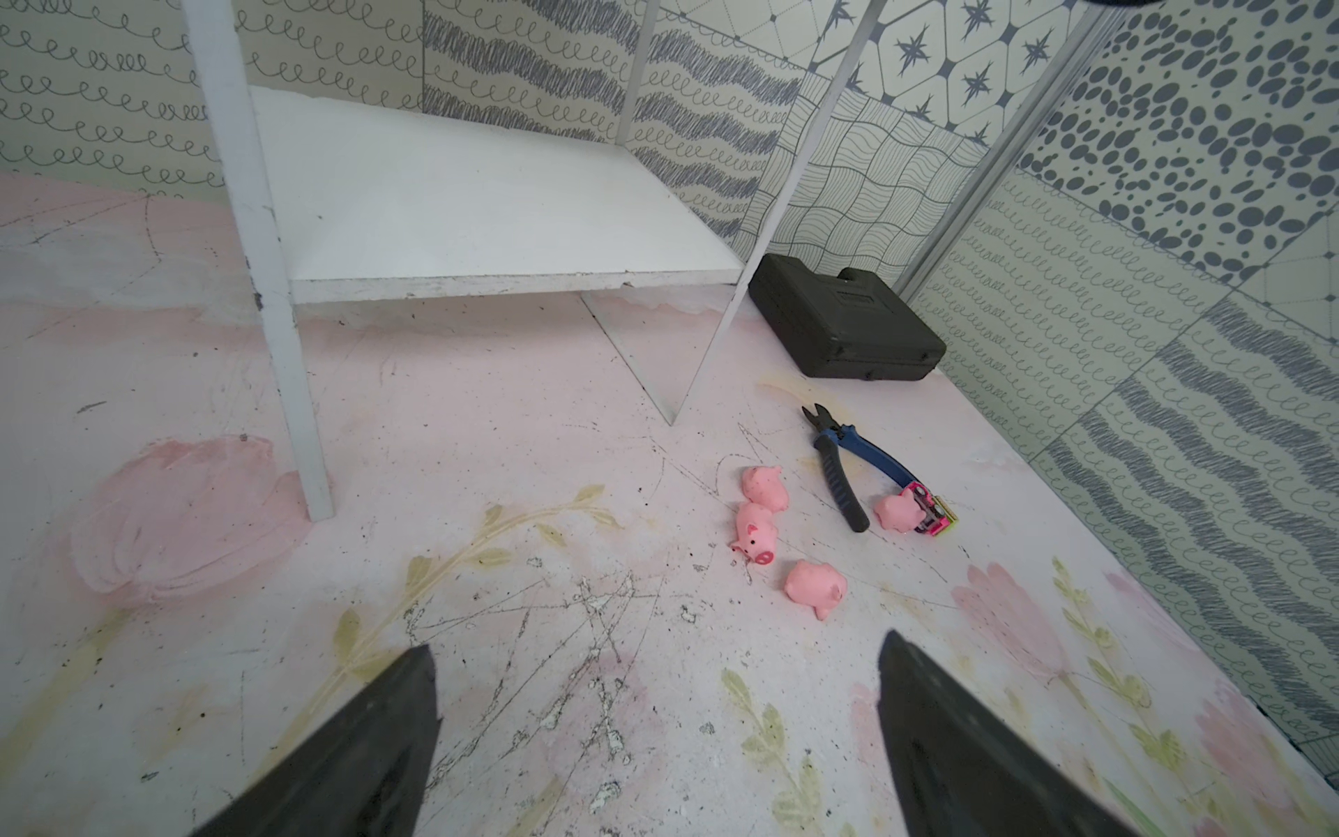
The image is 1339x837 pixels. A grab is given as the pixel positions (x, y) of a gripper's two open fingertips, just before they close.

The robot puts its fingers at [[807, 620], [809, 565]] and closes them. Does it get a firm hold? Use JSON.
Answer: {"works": true}

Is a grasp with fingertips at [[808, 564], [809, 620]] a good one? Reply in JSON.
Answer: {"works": true}

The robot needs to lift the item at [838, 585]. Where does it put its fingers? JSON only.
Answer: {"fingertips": [[785, 548], [833, 639]]}

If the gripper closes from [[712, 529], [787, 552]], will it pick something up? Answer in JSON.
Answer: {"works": true}

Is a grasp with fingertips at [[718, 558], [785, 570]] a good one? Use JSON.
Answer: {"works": false, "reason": "blocked"}

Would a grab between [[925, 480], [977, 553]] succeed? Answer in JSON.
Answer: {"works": false, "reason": "misses"}

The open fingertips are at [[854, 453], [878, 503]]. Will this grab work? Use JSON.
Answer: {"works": false, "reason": "finger_hits_object"}

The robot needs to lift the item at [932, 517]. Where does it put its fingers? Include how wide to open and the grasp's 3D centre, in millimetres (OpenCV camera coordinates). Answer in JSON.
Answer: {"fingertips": [[893, 485], [923, 543]], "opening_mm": 64, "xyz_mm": [249, 100, 473]}

